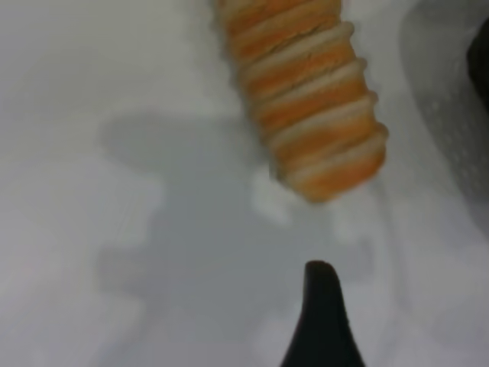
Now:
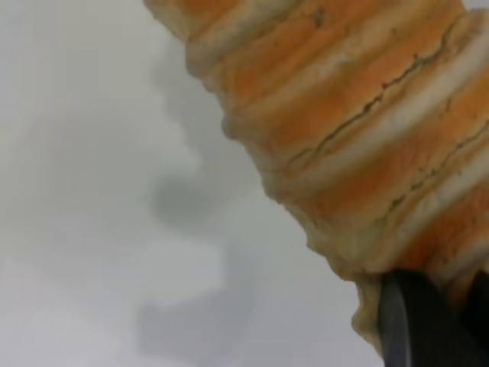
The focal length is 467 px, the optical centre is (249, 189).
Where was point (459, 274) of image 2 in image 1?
moved
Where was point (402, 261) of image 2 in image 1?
moved
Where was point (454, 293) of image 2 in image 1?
on the gripper
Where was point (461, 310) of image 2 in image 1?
on the gripper
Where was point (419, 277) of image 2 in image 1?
on the gripper
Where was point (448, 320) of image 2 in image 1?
on the gripper
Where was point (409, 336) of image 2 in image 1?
on the gripper
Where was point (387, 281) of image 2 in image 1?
on the gripper
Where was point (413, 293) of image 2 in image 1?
on the gripper
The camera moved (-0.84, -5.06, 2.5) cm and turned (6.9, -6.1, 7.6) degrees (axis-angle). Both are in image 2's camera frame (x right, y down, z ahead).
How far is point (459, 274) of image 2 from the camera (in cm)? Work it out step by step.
Match in image 1: it moved, so can't triangulate
Depth by eye ≈ 11.1 cm
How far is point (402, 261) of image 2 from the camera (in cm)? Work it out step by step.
Match in image 1: it moved, so can't triangulate
Depth by eye ≈ 11.6 cm
